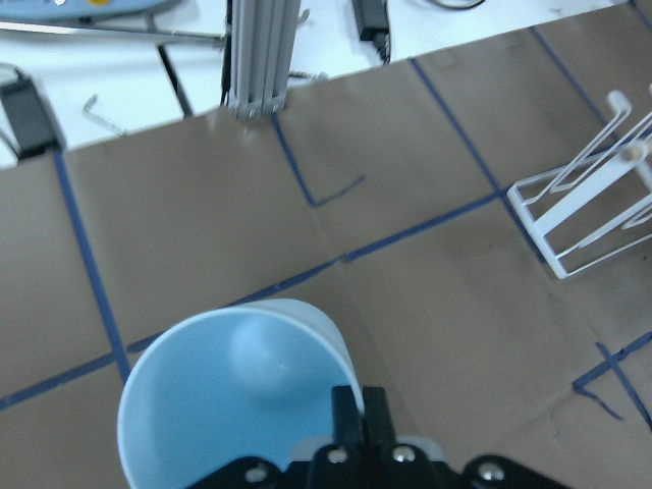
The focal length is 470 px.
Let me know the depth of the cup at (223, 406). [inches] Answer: approximately 8.0 inches
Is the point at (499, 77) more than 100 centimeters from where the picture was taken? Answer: no
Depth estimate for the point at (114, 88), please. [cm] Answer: approximately 66.1 centimeters
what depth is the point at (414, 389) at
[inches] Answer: approximately 19.4 inches
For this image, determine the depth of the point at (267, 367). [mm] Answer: approximately 220 millimeters
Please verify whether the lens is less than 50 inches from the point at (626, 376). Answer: yes
